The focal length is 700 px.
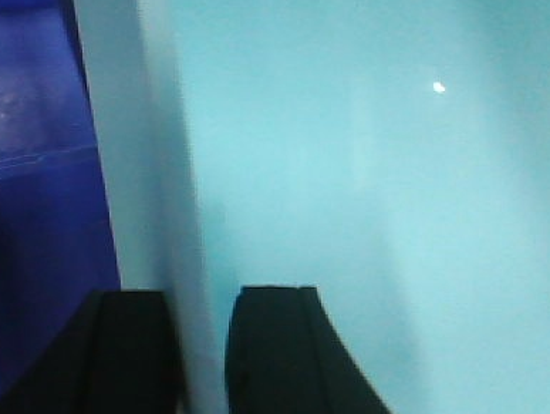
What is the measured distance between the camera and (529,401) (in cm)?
22.9

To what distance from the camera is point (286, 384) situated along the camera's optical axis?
0.09 meters

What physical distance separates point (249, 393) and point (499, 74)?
18.1 cm

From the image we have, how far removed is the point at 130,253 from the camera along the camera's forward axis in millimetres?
157

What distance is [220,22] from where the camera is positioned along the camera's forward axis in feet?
0.69

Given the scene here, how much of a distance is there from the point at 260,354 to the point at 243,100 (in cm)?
13.1

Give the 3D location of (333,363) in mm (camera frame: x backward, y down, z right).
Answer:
(-93, 19, 7)

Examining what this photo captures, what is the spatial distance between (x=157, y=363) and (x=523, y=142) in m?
0.18

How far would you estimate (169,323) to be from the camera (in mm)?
107

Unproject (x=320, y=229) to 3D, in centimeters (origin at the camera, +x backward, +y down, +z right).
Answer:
(-21.5, 0.7, 1.3)

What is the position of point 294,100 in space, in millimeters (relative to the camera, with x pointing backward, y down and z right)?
(-215, -33, 6)

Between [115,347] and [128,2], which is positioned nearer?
[115,347]

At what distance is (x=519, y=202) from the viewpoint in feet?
0.77

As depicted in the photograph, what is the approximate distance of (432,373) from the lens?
0.22 meters

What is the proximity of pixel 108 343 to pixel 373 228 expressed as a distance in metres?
0.13

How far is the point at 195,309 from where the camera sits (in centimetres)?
10.5

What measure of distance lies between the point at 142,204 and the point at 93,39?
0.177 feet

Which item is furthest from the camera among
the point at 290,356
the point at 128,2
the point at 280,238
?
the point at 280,238

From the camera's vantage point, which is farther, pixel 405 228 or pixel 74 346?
pixel 405 228

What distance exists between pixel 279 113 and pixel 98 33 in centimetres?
7.0

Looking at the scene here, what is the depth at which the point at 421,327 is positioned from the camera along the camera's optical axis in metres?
0.22

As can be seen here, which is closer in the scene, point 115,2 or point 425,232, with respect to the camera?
point 115,2

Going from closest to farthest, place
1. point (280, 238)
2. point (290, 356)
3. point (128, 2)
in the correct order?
point (290, 356) → point (128, 2) → point (280, 238)
